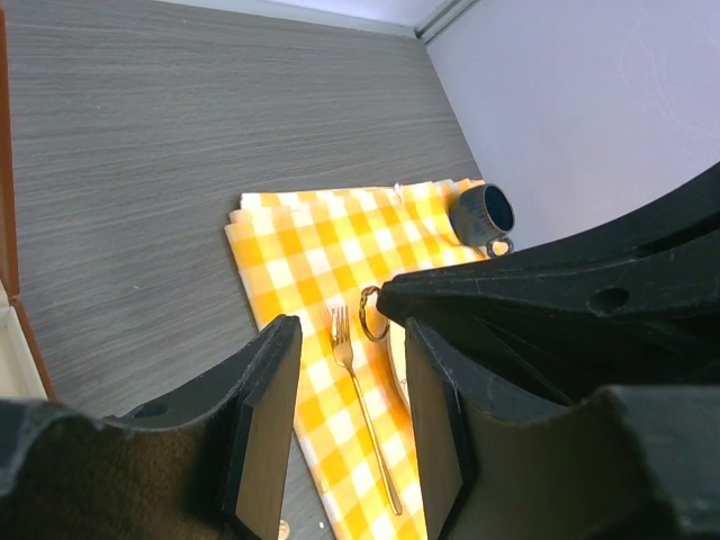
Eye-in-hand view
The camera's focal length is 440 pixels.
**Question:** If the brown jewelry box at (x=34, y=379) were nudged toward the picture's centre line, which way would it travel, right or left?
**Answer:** right

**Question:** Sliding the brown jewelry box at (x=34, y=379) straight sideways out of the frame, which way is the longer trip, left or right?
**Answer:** right

